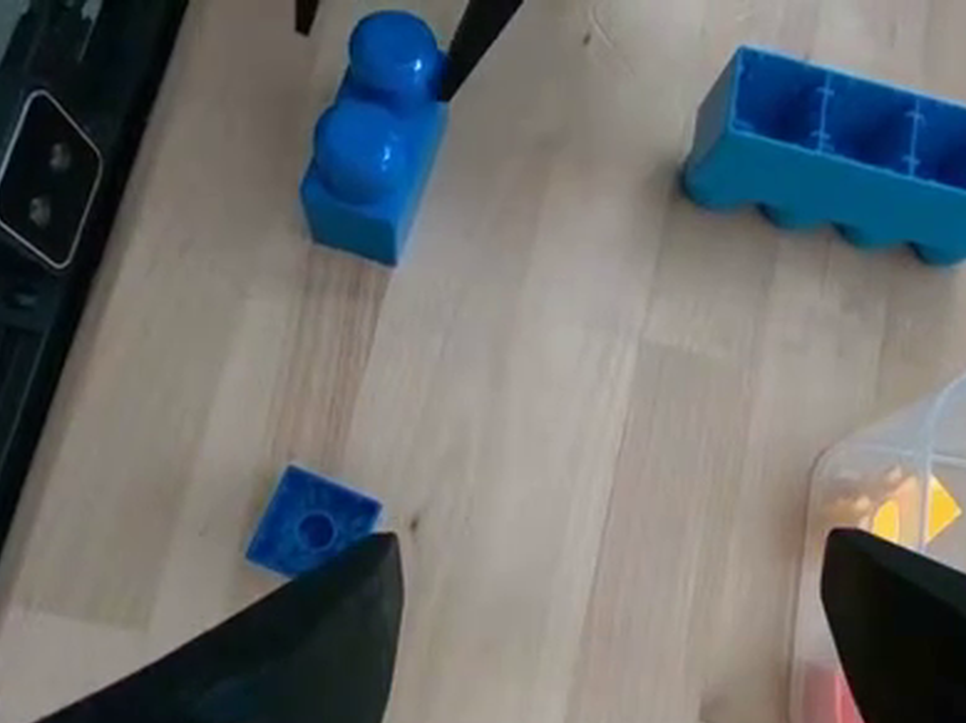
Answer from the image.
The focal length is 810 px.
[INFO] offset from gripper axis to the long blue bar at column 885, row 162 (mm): right by 106 / up by 51
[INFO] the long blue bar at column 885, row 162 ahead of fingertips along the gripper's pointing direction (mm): 189
